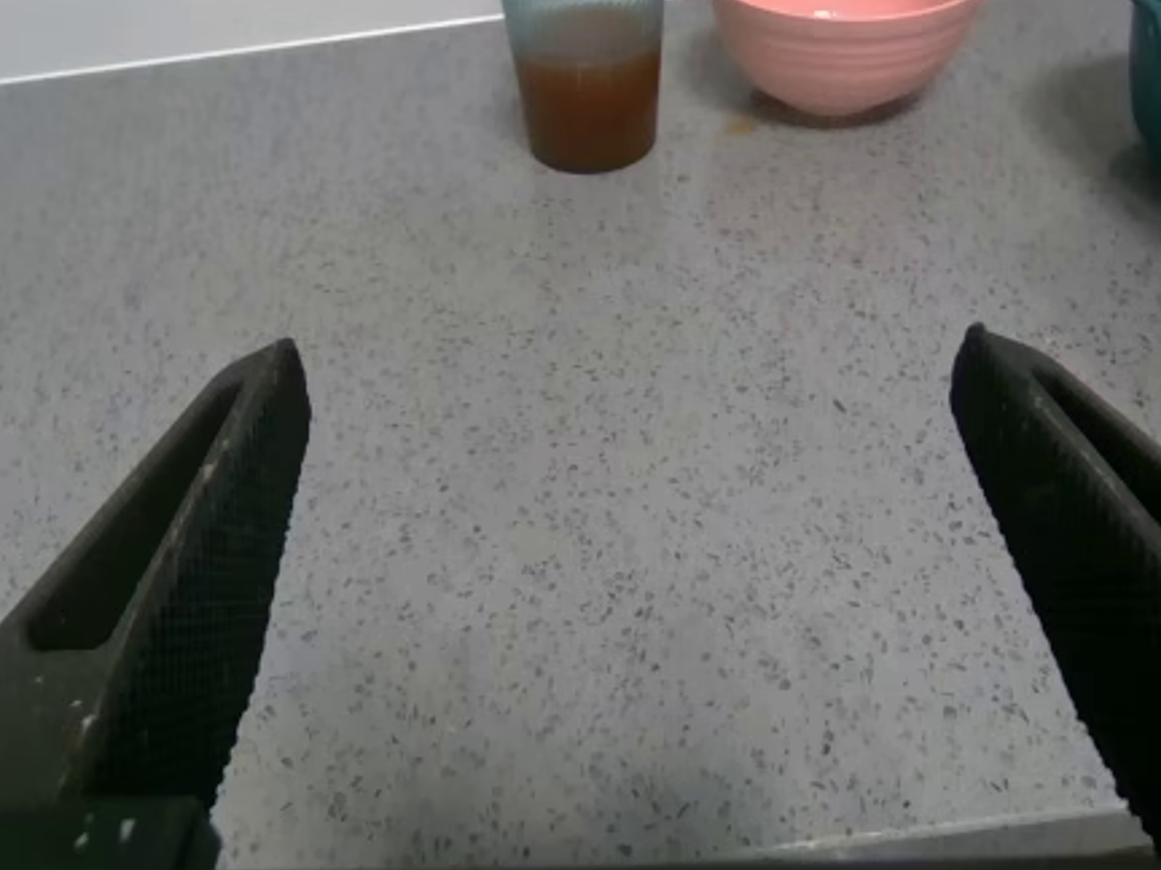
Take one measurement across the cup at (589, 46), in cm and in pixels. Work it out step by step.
Actual span ≈ 7.3 cm
Edge pixels: (511, 46), (659, 46)
Span in the image = 659 - 511 = 148 px
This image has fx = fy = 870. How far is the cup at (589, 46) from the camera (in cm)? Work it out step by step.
Depth = focal length * actual span / span in the image = 870 * 7.3 / 148 = 42.9 cm
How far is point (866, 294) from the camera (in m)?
0.38
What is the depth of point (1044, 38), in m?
0.53
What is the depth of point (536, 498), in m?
0.32
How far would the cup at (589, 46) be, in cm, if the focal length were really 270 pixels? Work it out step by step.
Depth = focal length * actual span / span in the image = 270 * 7.3 / 148 = 13.3 cm
